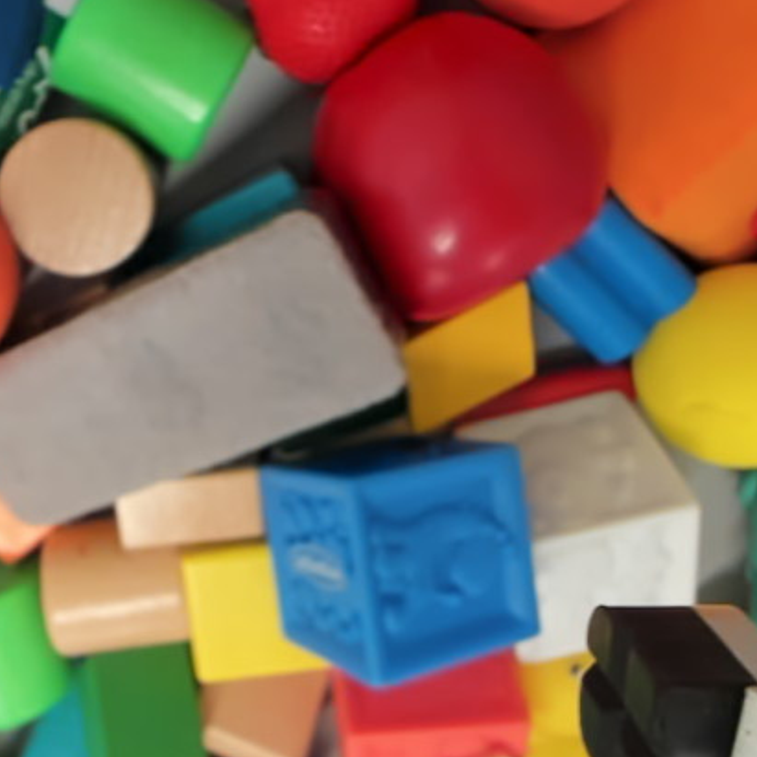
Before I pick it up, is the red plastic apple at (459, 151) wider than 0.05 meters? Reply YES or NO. YES
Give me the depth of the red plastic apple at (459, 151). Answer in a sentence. I'd estimate 0.233 meters.
